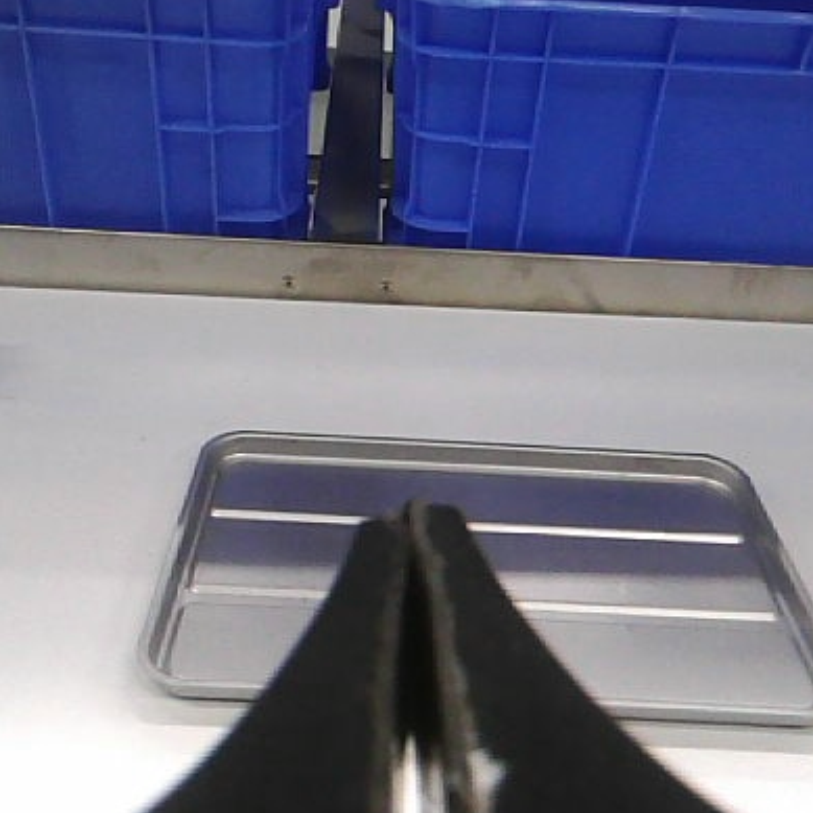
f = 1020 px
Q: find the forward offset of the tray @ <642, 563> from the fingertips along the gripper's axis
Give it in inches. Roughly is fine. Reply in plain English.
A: Depth-wise, along the approach, the tray @ <642, 563> lies in front of the fingers by 9 in.
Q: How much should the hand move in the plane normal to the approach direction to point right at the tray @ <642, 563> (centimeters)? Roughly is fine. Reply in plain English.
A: In the gripper frame, pointing the fingers straight at the tray @ <642, 563> calls for a shift of 9 cm to the right and 16 cm down.
